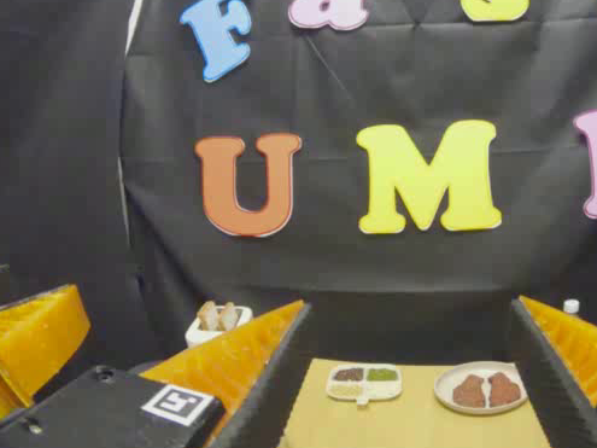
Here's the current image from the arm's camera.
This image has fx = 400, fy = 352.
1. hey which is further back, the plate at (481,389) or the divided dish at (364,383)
The divided dish
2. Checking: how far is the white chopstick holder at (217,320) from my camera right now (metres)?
0.837 m
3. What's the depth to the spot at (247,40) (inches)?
39.7 in
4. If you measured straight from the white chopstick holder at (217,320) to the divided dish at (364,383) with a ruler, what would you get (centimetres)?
35.6 cm
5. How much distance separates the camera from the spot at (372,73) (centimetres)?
94.1 cm
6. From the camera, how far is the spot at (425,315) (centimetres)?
94.4 cm
